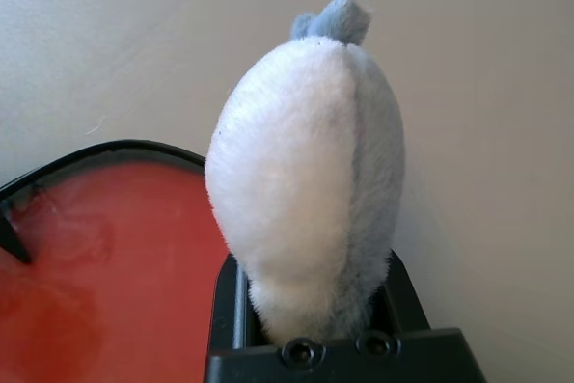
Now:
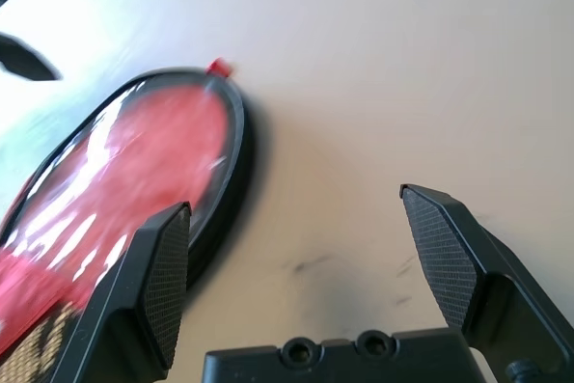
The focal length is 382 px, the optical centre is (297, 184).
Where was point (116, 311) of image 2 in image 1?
on the gripper
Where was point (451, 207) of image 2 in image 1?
on the gripper
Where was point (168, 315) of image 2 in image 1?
on the gripper
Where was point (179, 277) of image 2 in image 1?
on the gripper
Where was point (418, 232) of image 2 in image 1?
out of view
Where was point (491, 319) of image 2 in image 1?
on the gripper
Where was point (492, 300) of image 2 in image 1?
on the gripper
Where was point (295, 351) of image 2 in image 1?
on the gripper
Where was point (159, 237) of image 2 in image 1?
on the gripper
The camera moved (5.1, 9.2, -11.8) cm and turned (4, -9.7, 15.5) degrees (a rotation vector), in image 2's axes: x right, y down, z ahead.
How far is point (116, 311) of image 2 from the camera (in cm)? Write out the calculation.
Match in image 1: it moves with the camera, so can't triangulate
Depth ≈ 7.9 cm
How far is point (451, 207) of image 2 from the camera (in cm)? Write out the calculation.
Match in image 1: it moves with the camera, so can't triangulate
Depth ≈ 10.6 cm
